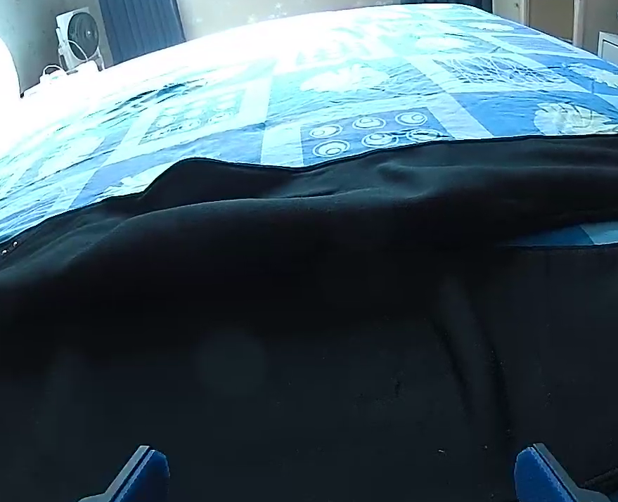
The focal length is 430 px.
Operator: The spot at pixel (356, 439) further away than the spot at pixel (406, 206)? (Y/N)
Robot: N
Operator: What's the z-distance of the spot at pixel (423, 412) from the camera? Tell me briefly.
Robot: 7 inches, roughly.
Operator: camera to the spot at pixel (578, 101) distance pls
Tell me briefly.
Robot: 18 inches or so.
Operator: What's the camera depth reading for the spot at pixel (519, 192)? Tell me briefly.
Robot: Maybe 10 inches.
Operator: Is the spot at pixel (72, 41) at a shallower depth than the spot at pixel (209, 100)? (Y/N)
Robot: N
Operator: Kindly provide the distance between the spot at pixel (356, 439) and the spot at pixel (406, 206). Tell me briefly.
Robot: Roughly 6 inches in a straight line.
